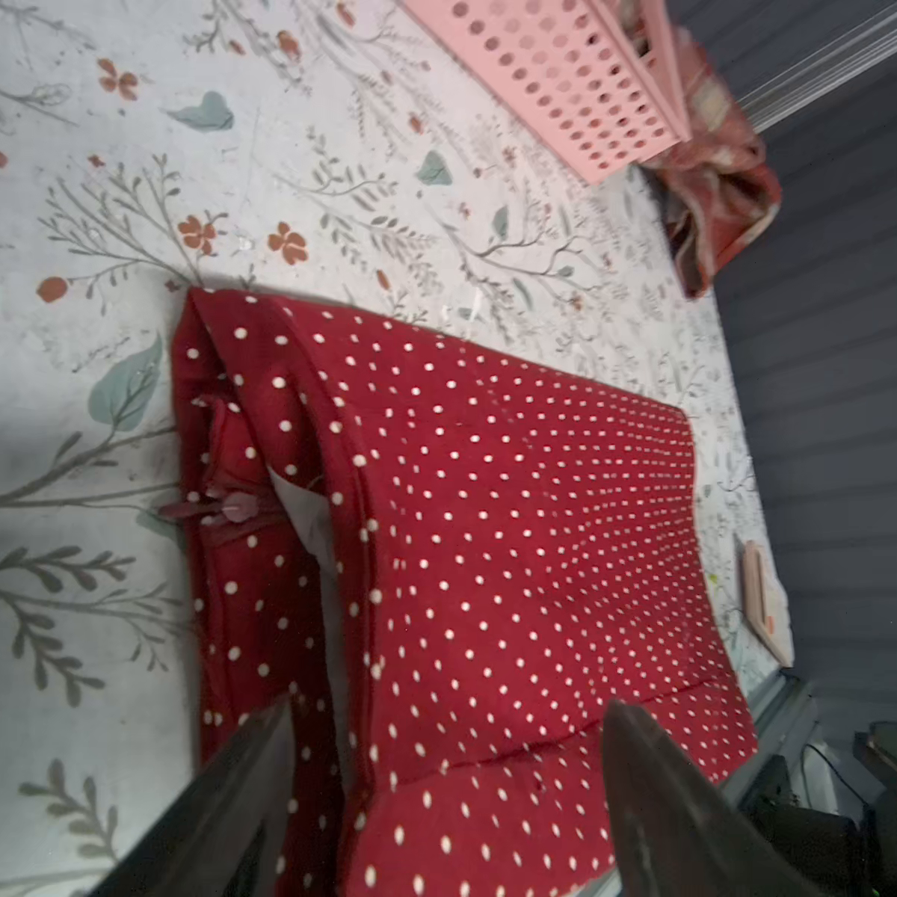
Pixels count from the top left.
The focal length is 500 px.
Operator: I need to line up with the cloth at pixel [504, 481]. How far sideways (cm)?
Robot: Right: 3.1 cm.
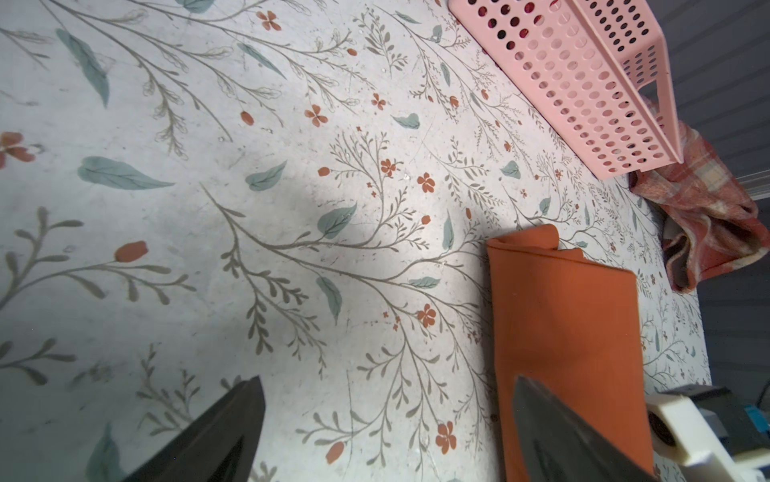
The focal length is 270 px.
Operator: I need to line up with the cloth at pixel [565, 308]. How far sideways (cm)?
Robot: Right: 12.1 cm.
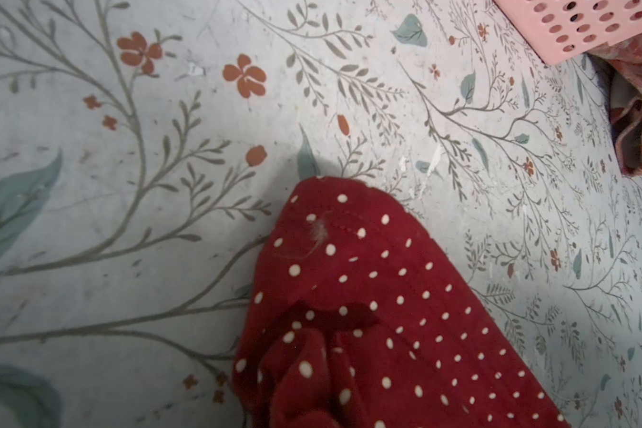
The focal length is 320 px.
Operator: I need to line up with the cloth at pixel [380, 365]. How far sideways (cm)?
Robot: Right: 2.2 cm.
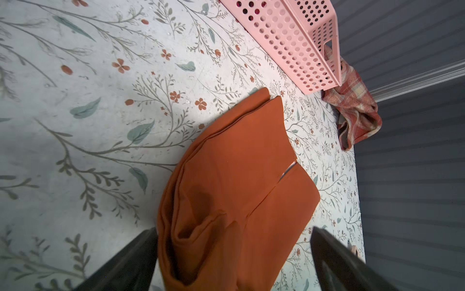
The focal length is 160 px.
Operator: I need to line up with the cloth at pixel [236, 211]. How far sideways (cm)?
Robot: Right: 0.6 cm.
